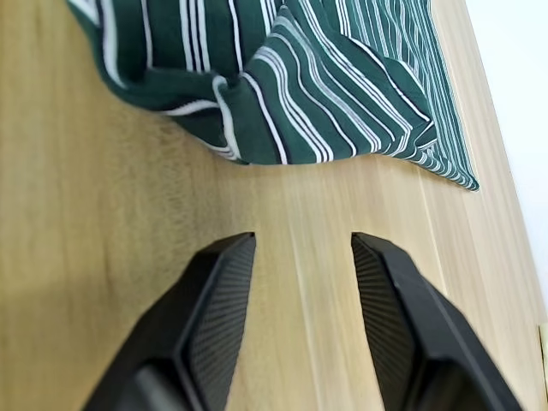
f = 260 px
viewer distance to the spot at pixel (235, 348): 80 mm
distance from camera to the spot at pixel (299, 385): 125 mm
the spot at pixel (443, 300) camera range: 63 mm
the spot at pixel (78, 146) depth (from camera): 85 mm
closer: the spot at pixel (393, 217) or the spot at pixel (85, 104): The spot at pixel (85, 104)
